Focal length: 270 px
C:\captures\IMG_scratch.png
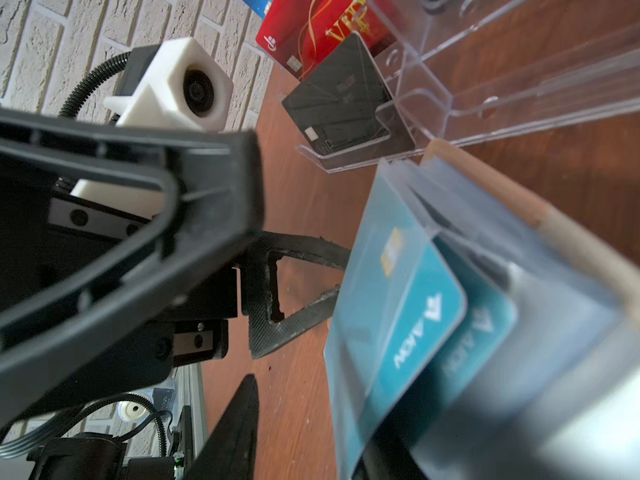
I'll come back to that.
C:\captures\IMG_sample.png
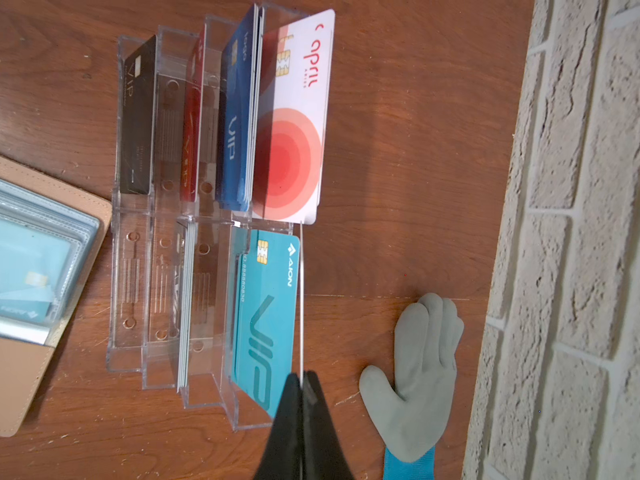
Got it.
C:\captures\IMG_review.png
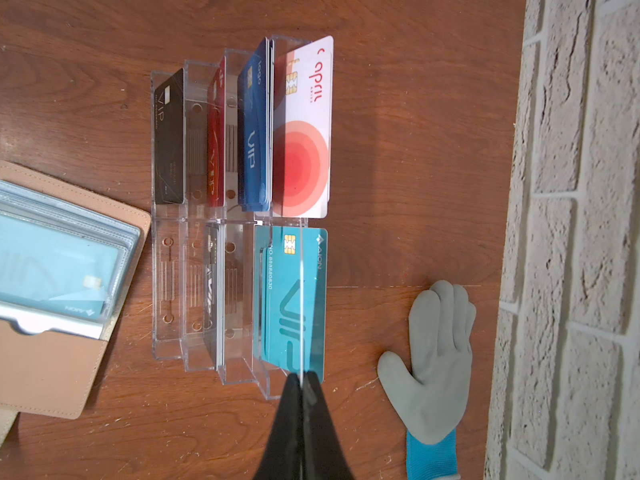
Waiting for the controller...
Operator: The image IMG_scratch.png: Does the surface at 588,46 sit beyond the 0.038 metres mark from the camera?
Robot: yes
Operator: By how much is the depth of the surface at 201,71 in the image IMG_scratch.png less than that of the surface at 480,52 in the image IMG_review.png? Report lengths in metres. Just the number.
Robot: 0.215
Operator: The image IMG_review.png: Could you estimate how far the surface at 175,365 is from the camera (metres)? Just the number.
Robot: 0.233
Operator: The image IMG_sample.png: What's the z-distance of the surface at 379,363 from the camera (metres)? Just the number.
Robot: 0.303
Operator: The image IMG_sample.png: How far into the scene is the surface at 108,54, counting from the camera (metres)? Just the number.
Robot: 0.175
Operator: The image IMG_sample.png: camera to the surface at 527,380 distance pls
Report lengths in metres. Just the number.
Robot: 0.335
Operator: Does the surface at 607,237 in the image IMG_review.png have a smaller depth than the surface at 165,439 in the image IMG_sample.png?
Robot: no
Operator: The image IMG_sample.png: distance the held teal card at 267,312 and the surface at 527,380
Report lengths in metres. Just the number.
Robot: 0.349
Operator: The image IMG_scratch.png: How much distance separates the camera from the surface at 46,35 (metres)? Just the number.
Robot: 0.413
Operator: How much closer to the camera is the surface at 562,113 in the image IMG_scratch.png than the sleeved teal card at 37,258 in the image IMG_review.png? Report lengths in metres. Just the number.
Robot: 0.093
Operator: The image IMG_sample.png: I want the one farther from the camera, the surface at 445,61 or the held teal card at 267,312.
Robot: surface at 445,61
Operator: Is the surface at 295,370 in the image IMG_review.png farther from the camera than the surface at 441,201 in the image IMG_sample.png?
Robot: no
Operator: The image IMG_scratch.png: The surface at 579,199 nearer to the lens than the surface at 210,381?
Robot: yes
